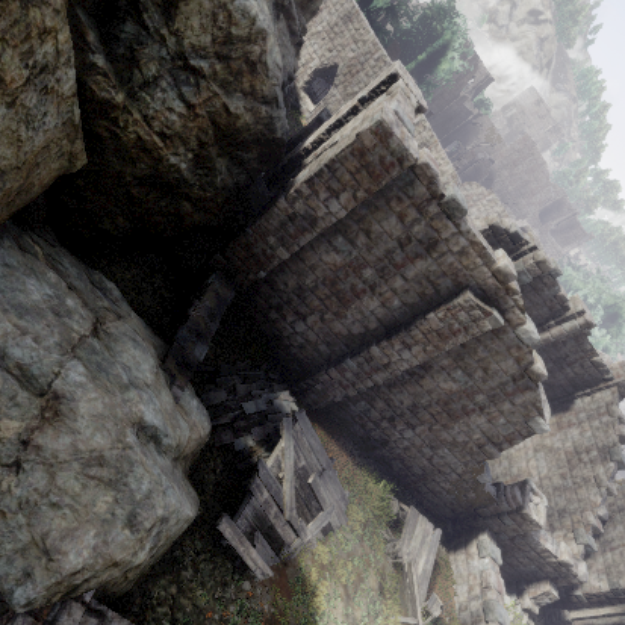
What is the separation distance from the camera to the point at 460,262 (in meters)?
13.0

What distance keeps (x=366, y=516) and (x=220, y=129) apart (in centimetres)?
1249

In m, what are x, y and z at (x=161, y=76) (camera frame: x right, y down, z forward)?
(-3.06, -4.69, 9.85)

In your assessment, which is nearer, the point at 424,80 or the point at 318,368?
the point at 318,368

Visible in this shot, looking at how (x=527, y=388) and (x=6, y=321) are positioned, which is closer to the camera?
(x=6, y=321)

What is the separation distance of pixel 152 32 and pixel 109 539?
9347 millimetres

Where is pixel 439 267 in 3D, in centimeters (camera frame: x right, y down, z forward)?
(333, -115, 1317)

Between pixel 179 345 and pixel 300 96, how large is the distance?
29.1 m

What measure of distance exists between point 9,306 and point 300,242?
7.24m

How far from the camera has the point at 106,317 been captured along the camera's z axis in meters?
9.92

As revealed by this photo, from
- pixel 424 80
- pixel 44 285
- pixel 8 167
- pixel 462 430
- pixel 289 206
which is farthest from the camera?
pixel 424 80

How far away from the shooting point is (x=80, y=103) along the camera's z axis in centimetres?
896

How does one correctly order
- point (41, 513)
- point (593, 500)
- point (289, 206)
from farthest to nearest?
point (593, 500)
point (289, 206)
point (41, 513)

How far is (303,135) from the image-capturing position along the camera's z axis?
68.7 ft

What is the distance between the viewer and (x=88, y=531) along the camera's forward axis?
23.3 ft

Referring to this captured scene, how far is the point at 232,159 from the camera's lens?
12.5 metres

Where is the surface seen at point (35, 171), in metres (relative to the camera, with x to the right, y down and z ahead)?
(-4.73, -2.37, 8.13)

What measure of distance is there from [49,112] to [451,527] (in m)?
19.4

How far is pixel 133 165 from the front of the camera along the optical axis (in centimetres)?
1060

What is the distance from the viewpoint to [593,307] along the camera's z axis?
216 ft

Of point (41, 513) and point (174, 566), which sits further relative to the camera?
point (174, 566)

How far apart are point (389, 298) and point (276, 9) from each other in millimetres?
8618

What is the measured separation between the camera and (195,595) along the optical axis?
9480 mm
